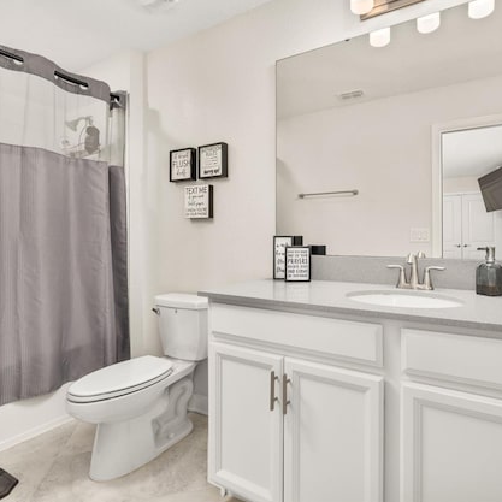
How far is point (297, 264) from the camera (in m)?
1.67
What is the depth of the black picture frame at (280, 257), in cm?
175.1
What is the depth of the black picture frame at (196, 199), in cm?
213.1
